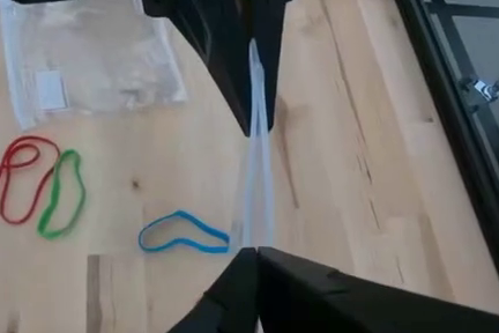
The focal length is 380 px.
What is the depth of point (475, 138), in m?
0.374
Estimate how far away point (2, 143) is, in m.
0.312
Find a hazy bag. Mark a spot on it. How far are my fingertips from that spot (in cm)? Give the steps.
Where the fingertips would meet: at (254, 262), depth ≈ 10.9 cm
Hazy bag: at (90, 58), depth ≈ 35.8 cm
Ahead = object depth - fingertip depth = 35.8 - 10.9 = 24.9 cm
Right of the fingertips ≈ -13.3 cm
Down from the fingertips ≈ -15.3 cm
Distance = √(ahead² + right² + down²) = √(24.9² + (-13.3)² + (-15.3)²) = 32.1 cm
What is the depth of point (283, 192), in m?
0.336
